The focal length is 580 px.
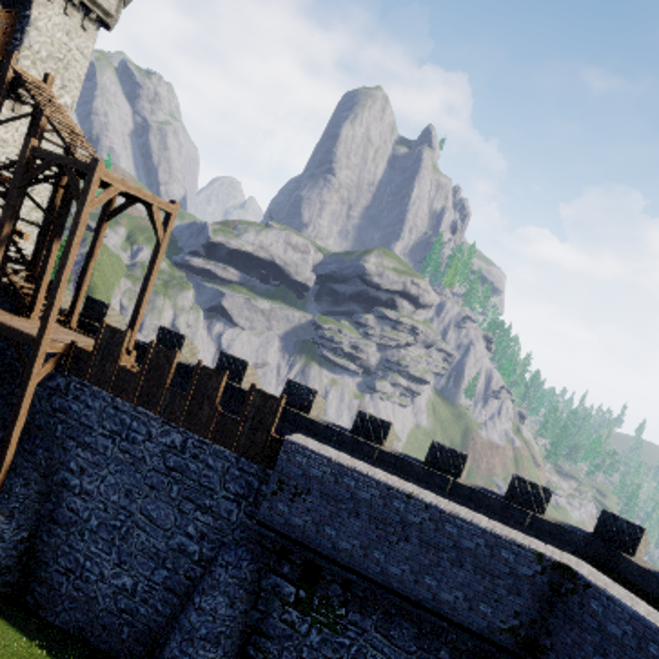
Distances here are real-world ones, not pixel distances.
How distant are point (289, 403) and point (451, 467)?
6280 millimetres

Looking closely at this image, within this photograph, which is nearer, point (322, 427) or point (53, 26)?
point (322, 427)

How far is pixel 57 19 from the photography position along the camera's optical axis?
27853mm

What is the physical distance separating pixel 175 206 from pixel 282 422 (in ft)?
29.7

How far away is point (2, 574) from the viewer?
1907cm

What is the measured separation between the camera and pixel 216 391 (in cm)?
1794

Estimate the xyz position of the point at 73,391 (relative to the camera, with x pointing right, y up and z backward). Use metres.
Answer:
(-8.62, -2.25, -20.07)

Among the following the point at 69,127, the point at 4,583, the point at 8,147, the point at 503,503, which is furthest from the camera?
the point at 8,147

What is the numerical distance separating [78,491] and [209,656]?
7.29 m

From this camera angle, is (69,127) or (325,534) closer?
(325,534)

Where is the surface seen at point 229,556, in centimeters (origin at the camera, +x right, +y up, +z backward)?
(-291, -678, -1667)

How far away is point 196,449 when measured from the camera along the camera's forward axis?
59.3 feet

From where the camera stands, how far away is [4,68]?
78.9 ft

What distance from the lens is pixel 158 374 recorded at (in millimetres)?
18837

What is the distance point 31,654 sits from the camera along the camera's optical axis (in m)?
16.5

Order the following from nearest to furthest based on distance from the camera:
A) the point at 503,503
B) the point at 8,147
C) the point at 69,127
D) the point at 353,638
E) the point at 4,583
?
the point at 353,638 < the point at 503,503 < the point at 4,583 < the point at 69,127 < the point at 8,147

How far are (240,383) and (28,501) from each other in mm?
8115

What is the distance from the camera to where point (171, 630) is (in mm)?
17237

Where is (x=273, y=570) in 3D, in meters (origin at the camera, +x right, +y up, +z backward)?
(-1.63, -7.24, -16.63)

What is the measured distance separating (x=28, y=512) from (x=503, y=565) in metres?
15.6

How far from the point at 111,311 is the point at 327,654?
16181 mm

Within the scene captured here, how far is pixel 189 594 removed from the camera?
17478 millimetres
